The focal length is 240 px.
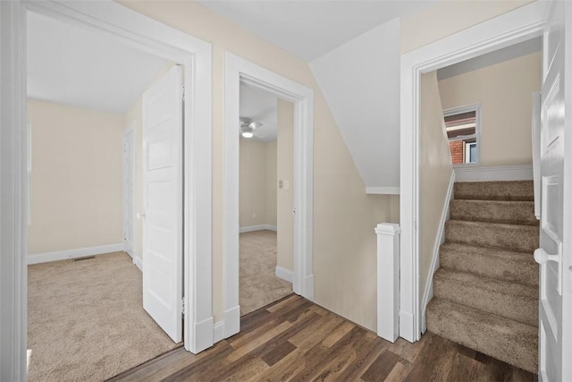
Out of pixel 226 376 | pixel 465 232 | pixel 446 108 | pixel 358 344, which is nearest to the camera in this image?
pixel 226 376

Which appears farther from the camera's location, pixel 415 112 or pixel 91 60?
pixel 91 60

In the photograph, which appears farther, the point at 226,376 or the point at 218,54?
the point at 218,54

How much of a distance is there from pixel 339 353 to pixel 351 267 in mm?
1480

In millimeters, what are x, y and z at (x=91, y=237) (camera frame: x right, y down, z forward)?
(-3468, 829, 4316)

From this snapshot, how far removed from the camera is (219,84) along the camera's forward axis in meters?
1.89

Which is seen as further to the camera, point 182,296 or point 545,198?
point 182,296

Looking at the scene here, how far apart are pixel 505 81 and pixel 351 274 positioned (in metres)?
3.70

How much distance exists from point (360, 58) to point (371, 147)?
97 cm

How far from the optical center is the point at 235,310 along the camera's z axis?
1.97 metres

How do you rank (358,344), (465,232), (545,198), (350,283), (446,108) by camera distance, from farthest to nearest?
(446,108) > (350,283) > (465,232) > (358,344) > (545,198)

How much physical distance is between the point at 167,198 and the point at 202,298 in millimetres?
824

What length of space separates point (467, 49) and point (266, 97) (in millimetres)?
2575

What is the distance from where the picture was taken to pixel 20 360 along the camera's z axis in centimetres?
113

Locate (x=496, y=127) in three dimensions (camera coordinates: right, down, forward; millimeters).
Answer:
(3274, -987, 3764)

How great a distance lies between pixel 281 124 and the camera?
3.36 meters

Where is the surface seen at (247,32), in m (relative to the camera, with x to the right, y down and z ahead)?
(-0.33, -1.35, 2.07)

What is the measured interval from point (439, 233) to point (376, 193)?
1.05m

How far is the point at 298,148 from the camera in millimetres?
2641

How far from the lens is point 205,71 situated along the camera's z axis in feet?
5.87

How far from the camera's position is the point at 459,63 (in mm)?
3633

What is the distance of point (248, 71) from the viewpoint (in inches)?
81.1

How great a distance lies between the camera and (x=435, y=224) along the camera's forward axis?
2.28m
